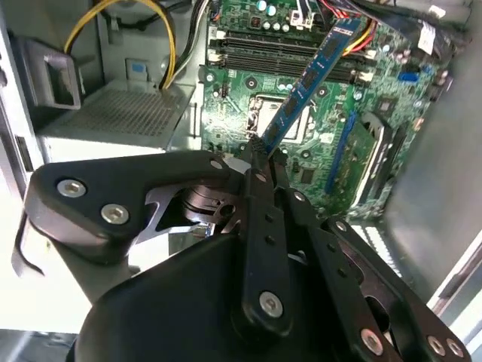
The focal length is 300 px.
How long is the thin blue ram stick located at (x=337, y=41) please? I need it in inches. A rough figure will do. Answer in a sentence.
End to end, the thin blue ram stick located at (x=337, y=41) spans about 3 in.
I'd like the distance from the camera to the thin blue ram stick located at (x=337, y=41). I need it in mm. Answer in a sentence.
The thin blue ram stick located at (x=337, y=41) lies at roughly 142 mm from the camera.
